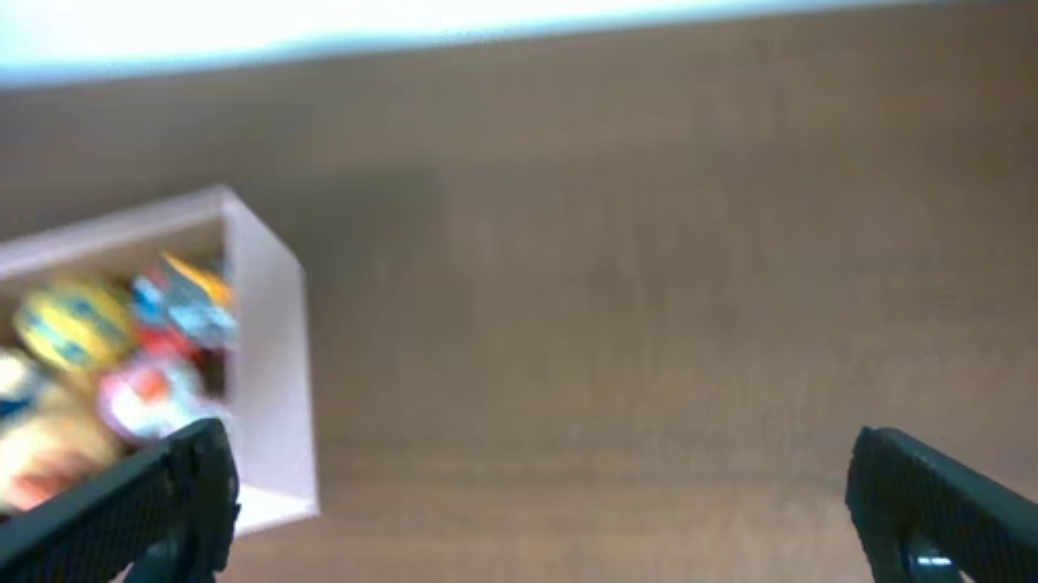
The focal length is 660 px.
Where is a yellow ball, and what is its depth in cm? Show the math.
Position in the image: (72, 317)
Opposite edges: (75, 279), (75, 370)
Apparent span = 370 - 279 = 91 px
Actual span ≈ 6.1 cm
Distance from the camera = focal length * actual span / apparent span = 660 * 6.1 / 91 = 44.2 cm
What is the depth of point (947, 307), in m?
0.449
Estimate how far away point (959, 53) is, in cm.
56.5
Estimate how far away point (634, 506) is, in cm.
40.2
